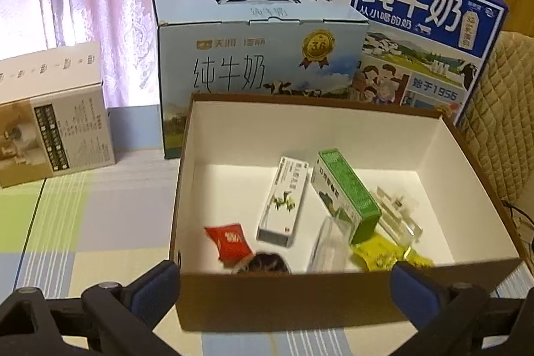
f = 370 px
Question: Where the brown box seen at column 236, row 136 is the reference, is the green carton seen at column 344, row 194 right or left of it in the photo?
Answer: right

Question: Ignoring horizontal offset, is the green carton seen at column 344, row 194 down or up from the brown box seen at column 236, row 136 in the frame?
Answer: down

